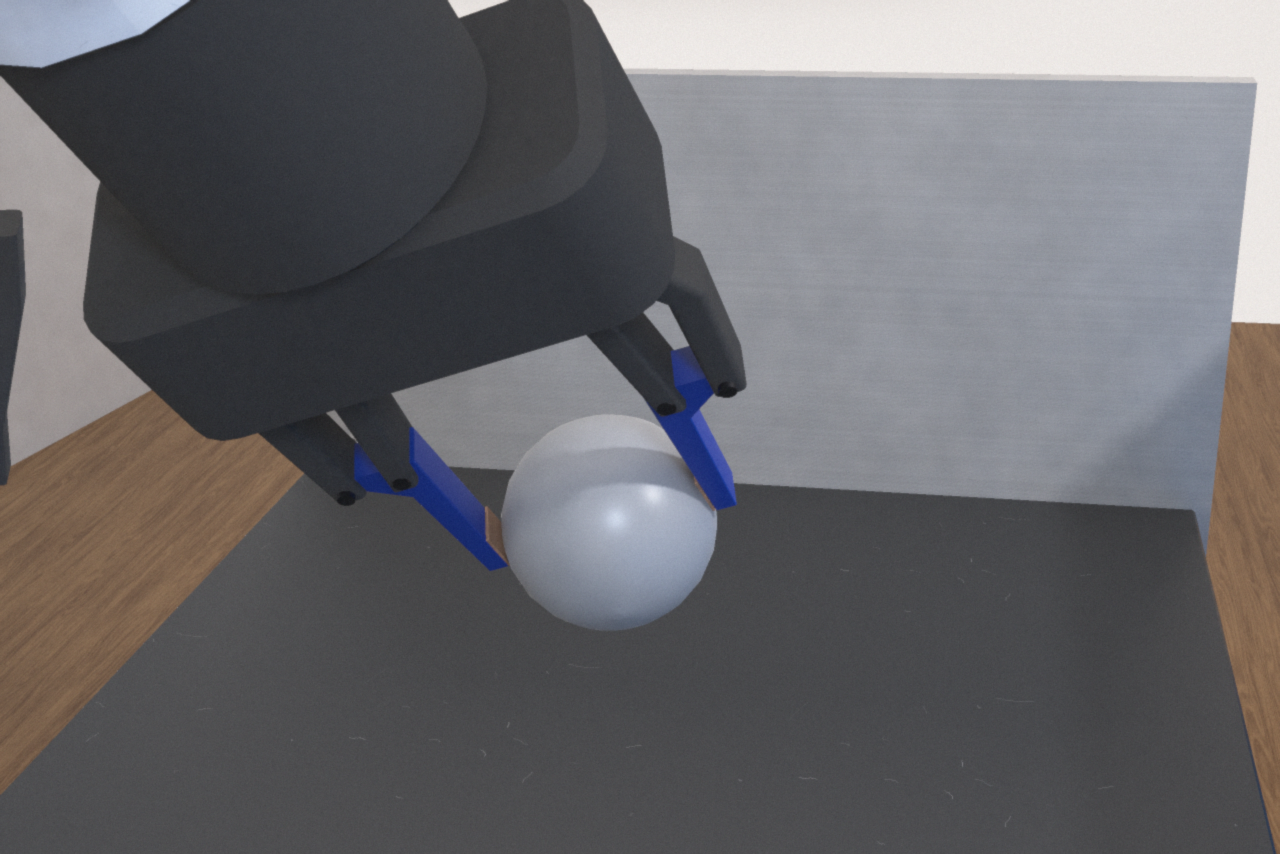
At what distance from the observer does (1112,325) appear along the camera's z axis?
1.15 m

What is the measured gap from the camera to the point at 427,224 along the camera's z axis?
0.32m

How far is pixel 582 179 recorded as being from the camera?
0.32 meters

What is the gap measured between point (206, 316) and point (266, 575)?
0.81 m

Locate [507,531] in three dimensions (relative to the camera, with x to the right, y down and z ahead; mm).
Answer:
(-34, 27, 450)

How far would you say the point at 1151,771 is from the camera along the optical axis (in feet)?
2.92

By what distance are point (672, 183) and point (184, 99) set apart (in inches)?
35.65

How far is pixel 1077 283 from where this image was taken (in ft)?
3.76

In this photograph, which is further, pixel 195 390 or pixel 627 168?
pixel 195 390

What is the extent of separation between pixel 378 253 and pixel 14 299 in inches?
17.41

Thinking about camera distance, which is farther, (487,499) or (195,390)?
(487,499)

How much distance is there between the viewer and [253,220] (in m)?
0.30

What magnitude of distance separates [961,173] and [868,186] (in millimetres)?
60

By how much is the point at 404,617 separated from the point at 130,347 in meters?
0.74

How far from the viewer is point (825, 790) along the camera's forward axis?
2.890 ft

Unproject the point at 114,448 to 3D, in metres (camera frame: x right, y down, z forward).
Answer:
(-1.083, 0.044, 3.607)

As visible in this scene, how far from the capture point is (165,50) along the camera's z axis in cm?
27.1

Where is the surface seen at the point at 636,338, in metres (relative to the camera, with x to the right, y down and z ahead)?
(-0.001, -0.020, 0.390)

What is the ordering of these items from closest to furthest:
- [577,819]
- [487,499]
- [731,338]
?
[731,338], [577,819], [487,499]

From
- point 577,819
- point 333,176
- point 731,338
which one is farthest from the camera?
point 577,819

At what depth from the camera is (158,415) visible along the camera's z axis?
3.78 m

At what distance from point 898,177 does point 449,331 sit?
32.94 inches
